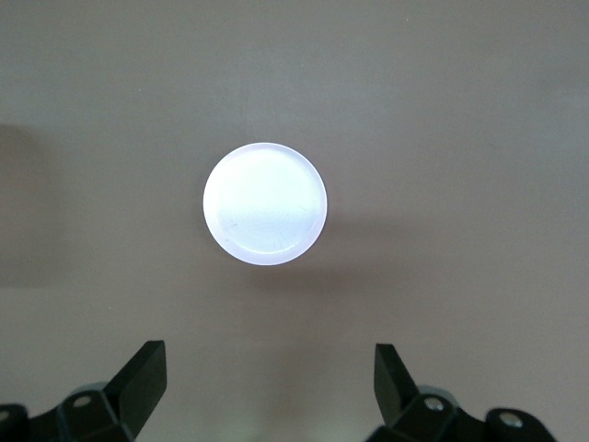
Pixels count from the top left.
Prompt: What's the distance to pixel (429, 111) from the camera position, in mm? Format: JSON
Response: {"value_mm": 522}

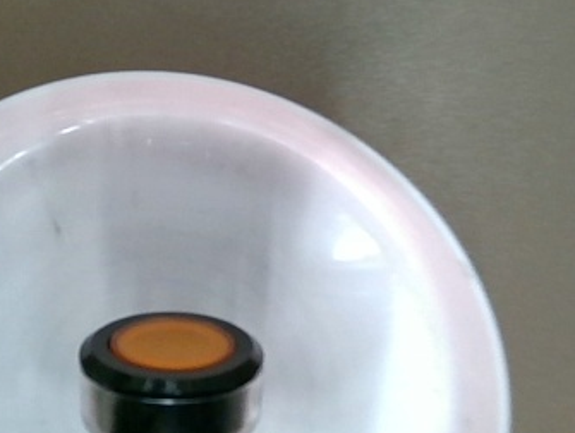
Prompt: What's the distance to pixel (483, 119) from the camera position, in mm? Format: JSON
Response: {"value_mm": 181}

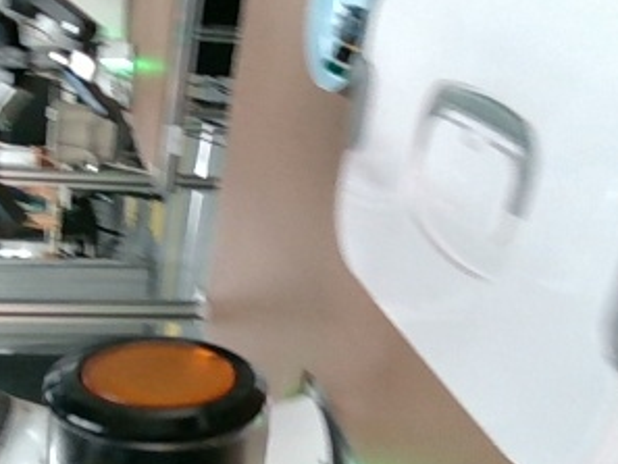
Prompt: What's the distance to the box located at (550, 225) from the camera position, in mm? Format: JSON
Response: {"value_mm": 388}

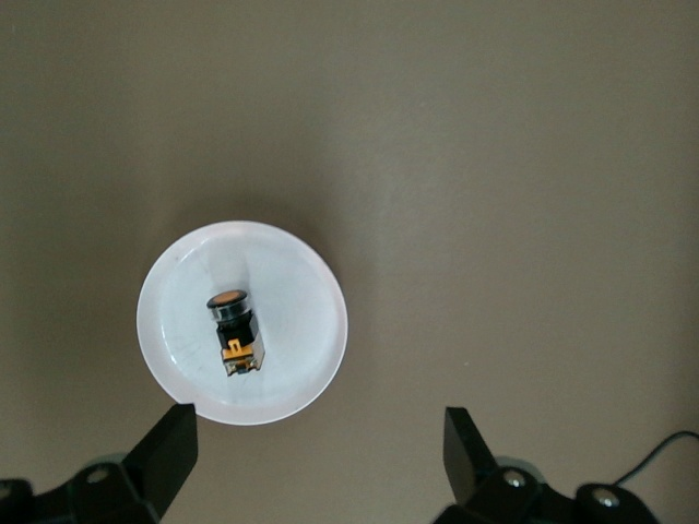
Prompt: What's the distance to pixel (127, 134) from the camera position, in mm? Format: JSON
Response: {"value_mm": 364}

